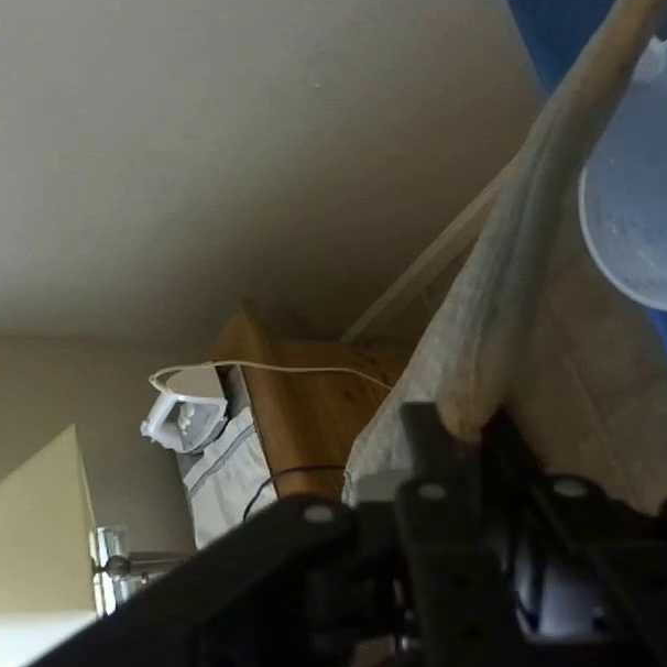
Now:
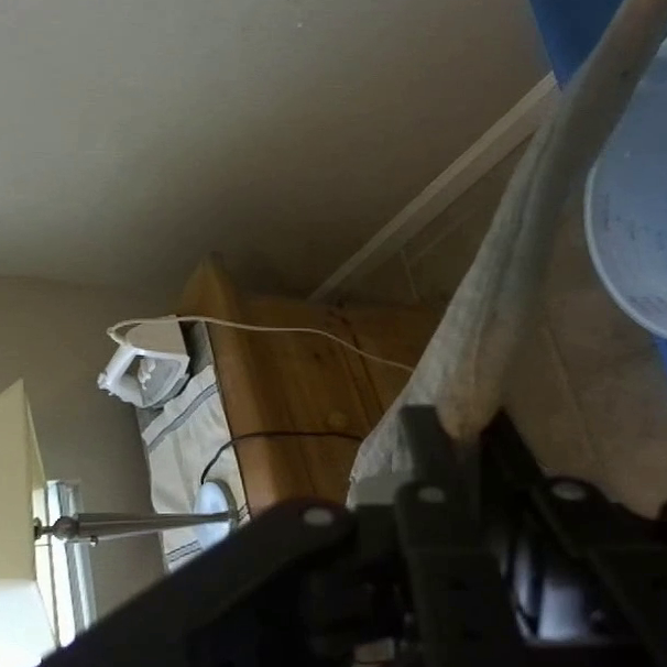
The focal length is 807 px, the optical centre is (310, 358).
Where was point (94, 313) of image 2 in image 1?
[135, 368]
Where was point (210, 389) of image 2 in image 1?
[248, 430]
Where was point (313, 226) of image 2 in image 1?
[337, 273]
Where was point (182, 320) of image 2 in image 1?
[218, 365]
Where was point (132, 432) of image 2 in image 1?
[174, 478]
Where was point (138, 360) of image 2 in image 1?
[178, 406]
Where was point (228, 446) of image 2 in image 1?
[268, 483]
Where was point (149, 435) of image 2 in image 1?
[190, 479]
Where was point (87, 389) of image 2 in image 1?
[131, 439]
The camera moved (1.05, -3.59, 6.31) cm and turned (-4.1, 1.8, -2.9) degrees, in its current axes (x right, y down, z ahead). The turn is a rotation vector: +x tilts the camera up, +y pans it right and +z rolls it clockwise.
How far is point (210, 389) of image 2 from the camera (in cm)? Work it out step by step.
Same point in image 1: (248, 430)
Lens distortion: small
With the camera's turn undone = (248, 430) rotated by (4.1, -1.8, 2.9) degrees = (221, 368)
Disparity in y = 368 - 389 = -21 px
Pixels from centre = 368 - 358 = 10 px
Depth = (focal length * move down - pixels from centre * move ahead) / disparity = (807 * (-3.59) - 10 * 6.31) / (-21) = (-2897.13 - 63.1) / (-21) = -2960.23 / (-21) = 141.0 cm
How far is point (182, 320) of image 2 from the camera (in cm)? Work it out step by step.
Same point in image 1: (218, 365)
Lens distortion: small
With the camera's turn undone = (218, 365) rotated by (4.1, -1.8, 2.9) degrees = (193, 302)
Disparity in y = 302 - 320 = -18 px
Pixels from centre = 302 - 358 = -56 px
Depth = (focal length * move down - pixels from centre * move ahead) / disparity = (807 * (-3.59) - (-56) * 6.31) / (-18) = (-2897.13 - (-353.36)) / (-18) = -2543.77 / (-18) = 141.3 cm
